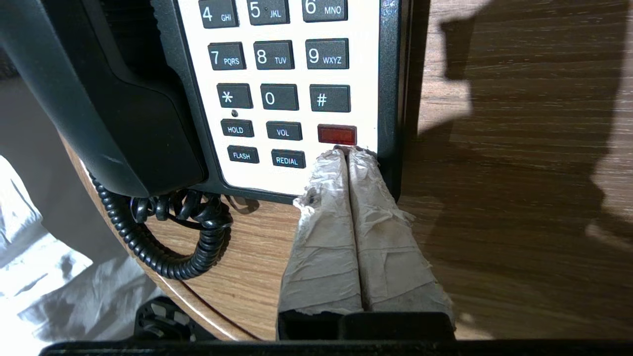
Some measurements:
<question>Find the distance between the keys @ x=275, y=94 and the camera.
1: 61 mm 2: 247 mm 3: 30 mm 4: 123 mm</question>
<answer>4: 123 mm</answer>
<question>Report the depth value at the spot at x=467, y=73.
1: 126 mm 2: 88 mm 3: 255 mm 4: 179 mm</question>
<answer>1: 126 mm</answer>
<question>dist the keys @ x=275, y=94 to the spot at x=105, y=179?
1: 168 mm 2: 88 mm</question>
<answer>2: 88 mm</answer>
